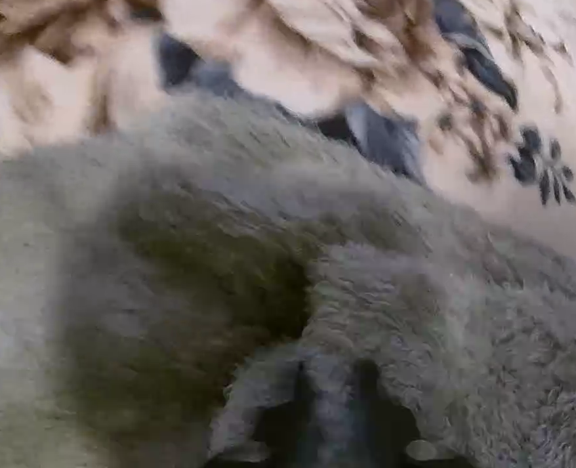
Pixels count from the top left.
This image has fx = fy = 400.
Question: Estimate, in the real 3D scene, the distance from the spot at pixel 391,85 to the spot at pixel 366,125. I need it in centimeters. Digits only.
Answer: 3.4

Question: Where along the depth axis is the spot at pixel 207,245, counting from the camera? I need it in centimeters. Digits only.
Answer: 14.9

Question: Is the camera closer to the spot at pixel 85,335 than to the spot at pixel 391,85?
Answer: yes

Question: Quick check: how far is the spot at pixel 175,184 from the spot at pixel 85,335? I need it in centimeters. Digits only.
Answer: 6.7

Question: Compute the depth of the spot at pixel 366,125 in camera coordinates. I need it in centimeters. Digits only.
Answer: 19.5

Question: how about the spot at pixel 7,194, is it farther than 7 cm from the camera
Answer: yes

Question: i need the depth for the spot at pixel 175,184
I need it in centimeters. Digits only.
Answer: 15.4

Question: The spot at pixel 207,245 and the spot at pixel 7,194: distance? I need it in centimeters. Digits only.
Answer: 9.2

